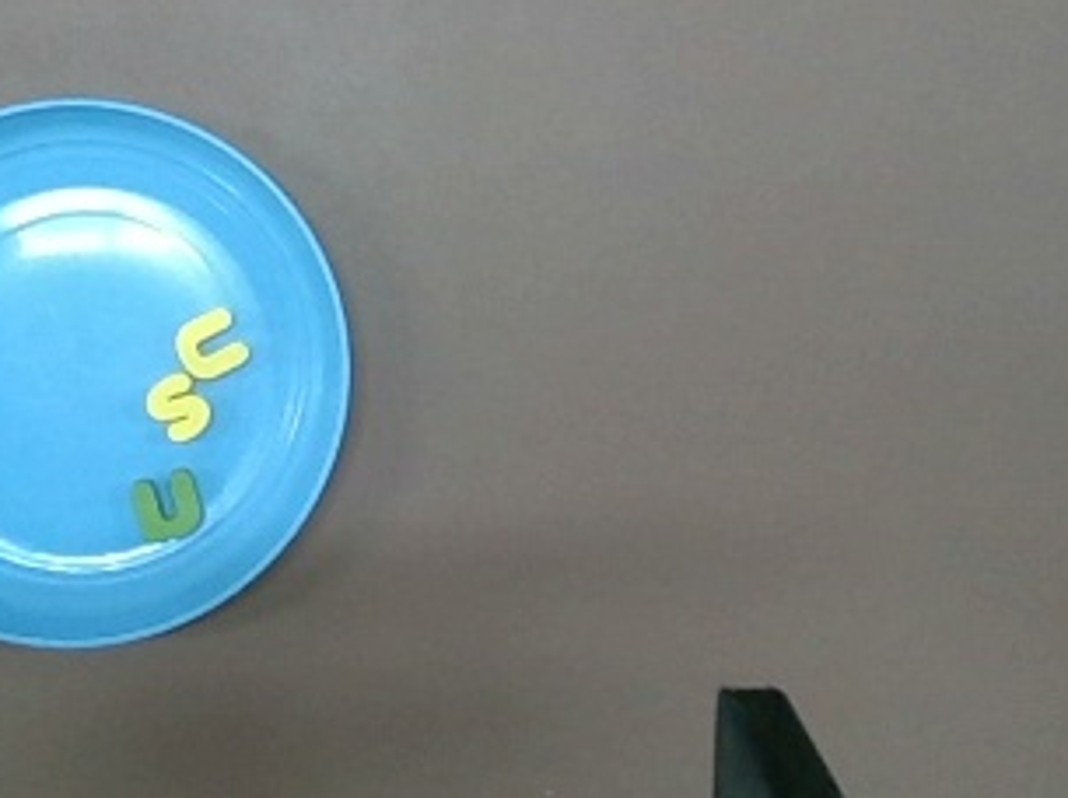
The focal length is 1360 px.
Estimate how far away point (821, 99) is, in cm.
54.3
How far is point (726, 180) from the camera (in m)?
0.538
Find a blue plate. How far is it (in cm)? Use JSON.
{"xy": [71, 330], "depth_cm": 51.0}
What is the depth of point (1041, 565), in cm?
54.2
